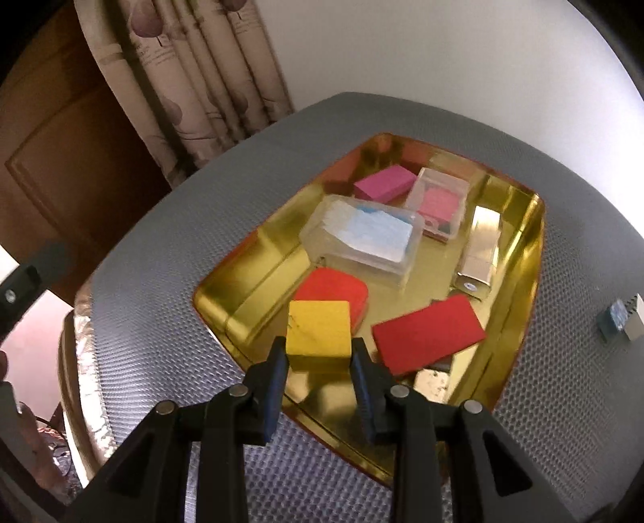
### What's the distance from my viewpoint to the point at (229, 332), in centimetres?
~20.1 cm

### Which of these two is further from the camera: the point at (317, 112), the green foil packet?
no green foil packet in view

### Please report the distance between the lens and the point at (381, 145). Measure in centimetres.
~25.8 cm

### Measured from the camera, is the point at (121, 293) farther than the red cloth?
no red cloth visible

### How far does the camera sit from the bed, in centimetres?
no bed in view

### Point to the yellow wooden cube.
(319, 334)

